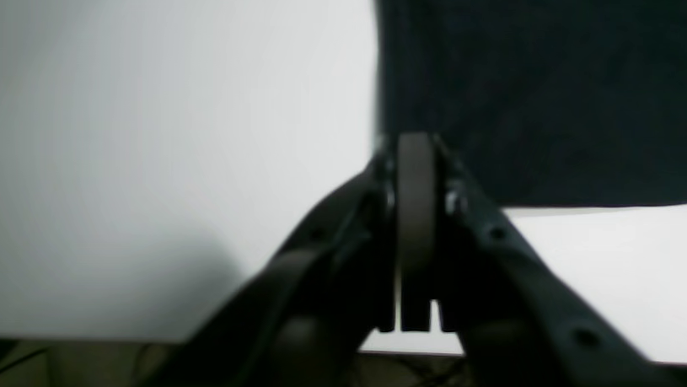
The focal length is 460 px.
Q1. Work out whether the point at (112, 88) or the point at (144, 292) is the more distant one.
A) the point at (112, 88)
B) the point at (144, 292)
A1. A

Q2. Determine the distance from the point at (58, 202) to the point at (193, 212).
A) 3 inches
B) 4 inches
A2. B

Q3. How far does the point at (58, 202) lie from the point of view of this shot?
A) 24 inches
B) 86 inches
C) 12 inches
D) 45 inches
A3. C

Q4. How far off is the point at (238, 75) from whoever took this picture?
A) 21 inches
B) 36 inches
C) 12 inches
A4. C

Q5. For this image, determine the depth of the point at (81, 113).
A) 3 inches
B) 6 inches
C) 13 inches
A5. C

